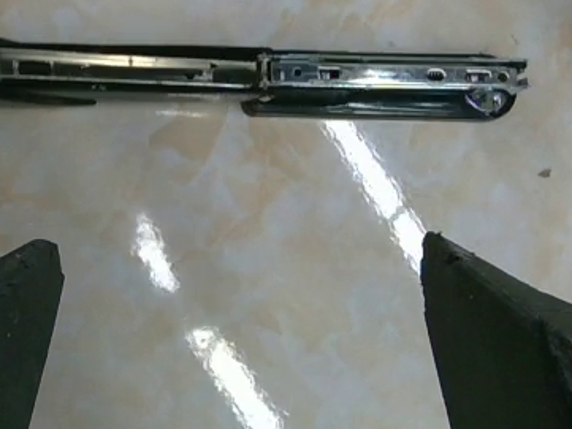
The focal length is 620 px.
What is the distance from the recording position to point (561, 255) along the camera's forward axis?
35.8cm

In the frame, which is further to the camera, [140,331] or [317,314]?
[317,314]

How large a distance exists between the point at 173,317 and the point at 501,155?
198 mm

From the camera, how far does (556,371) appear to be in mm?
87

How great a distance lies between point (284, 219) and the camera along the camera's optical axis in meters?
0.314

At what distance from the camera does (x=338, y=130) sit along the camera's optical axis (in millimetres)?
324

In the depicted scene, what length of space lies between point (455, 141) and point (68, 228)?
0.680 ft

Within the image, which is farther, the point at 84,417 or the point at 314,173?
the point at 314,173

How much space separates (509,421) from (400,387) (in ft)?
0.763

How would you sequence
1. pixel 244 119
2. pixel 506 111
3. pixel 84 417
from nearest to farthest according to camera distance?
pixel 84 417, pixel 244 119, pixel 506 111

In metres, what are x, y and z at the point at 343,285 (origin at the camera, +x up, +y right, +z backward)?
(-0.036, 0.028, -0.322)

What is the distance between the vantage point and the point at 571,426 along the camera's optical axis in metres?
0.084

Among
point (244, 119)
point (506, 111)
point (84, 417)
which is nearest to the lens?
point (84, 417)

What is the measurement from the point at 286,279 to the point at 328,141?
7.4 cm

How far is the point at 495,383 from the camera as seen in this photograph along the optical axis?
0.109 metres

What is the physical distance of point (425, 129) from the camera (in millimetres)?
338

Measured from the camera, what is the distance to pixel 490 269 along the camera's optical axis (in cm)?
12.2

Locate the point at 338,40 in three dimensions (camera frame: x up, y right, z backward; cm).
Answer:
(9.2, 2.7, -32.6)

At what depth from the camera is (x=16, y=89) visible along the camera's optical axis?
0.854 ft

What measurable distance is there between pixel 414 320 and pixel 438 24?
161 mm

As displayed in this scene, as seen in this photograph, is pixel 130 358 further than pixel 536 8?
No

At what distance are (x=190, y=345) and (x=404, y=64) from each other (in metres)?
0.172

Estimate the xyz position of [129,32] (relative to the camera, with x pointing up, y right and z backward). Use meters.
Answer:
(0.090, -0.077, -0.295)
